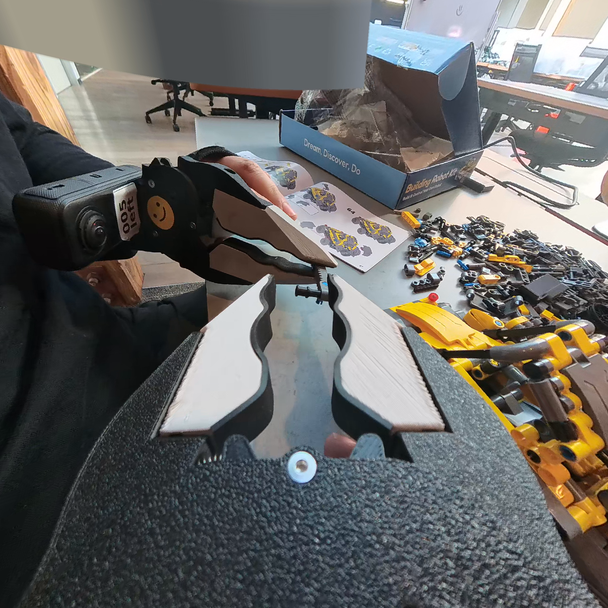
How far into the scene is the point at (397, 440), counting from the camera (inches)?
2.5 inches
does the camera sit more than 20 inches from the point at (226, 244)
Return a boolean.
false
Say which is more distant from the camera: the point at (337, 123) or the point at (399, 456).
the point at (337, 123)
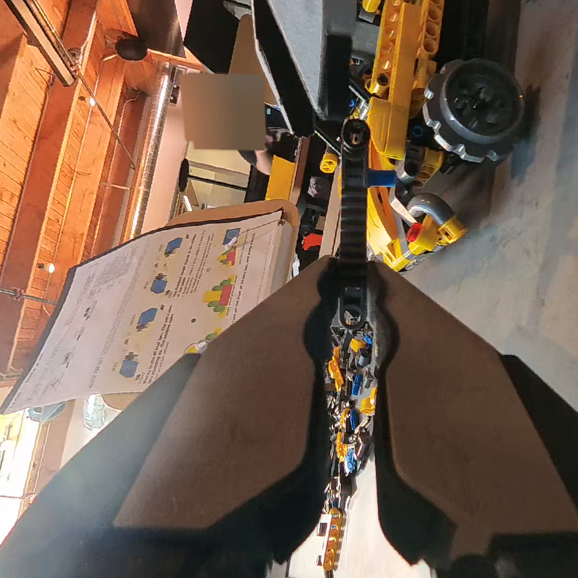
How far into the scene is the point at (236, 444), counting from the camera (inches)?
3.0 inches
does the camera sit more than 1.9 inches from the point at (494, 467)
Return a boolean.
true
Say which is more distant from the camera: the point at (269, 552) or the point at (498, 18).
the point at (498, 18)
